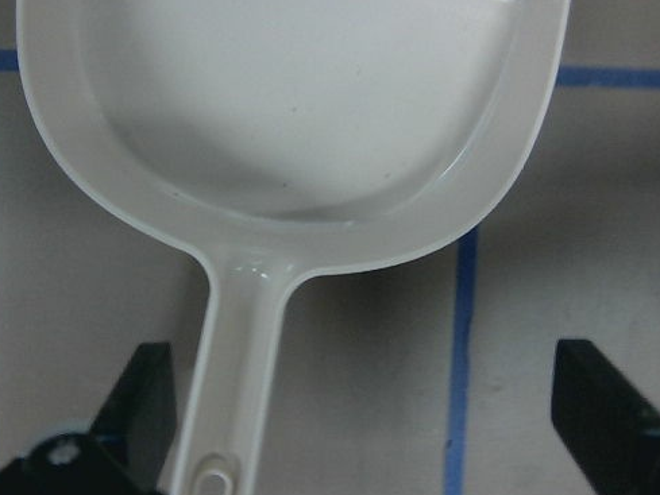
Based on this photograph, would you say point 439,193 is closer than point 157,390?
No

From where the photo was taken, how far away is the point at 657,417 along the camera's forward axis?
0.112 m

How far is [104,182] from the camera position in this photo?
273mm

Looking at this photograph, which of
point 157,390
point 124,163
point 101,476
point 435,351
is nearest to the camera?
point 101,476

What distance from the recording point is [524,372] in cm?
33.6

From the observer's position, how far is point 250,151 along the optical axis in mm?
297

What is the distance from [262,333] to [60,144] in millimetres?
121

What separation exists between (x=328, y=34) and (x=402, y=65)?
0.039 metres

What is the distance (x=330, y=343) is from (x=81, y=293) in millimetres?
126

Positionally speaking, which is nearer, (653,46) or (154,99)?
(154,99)

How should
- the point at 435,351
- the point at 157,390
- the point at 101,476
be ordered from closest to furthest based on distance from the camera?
the point at 101,476 → the point at 157,390 → the point at 435,351

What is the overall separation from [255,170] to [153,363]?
6.78 inches

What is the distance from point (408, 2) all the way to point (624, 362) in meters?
0.222

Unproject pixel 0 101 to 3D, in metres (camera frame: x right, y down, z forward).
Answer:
(-0.160, -0.071, 0.296)

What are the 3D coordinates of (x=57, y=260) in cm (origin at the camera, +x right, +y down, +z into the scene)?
(-13.4, 0.7, 30.3)

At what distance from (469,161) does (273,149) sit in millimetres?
96

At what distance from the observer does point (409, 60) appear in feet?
0.998

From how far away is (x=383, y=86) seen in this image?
0.304m

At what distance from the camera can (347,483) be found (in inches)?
12.84

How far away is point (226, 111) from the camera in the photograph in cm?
29.4

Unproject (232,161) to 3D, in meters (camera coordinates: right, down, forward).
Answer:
(-0.047, -0.041, 0.297)

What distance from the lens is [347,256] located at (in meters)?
0.277

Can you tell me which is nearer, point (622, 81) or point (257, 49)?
point (257, 49)
